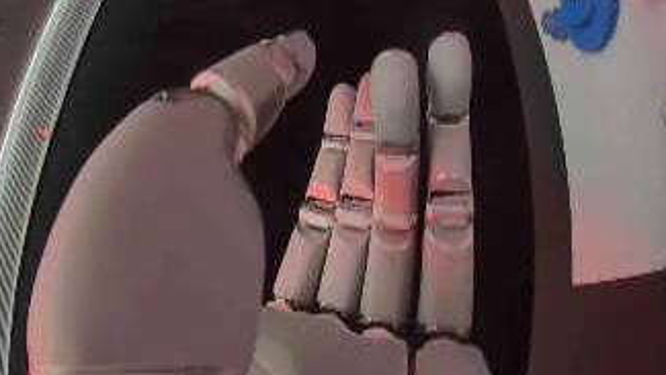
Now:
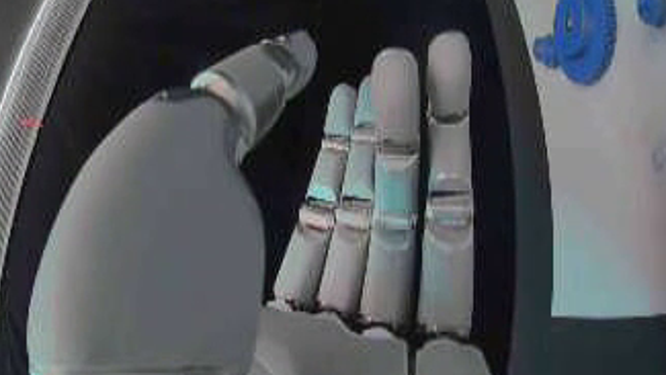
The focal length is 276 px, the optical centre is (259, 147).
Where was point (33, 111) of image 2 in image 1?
[44, 121]
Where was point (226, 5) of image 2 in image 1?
[233, 6]
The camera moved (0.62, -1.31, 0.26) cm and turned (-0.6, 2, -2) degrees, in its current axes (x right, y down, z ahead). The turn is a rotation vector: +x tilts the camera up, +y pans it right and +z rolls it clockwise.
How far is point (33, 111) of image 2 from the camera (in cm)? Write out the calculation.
Same point in image 1: (44, 121)
Lens distortion: too large to triangulate
Depth ≈ 114.1 cm
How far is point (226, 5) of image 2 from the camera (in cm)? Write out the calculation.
Same point in image 1: (233, 6)
Lens distortion: too large to triangulate
Depth ≈ 87.8 cm
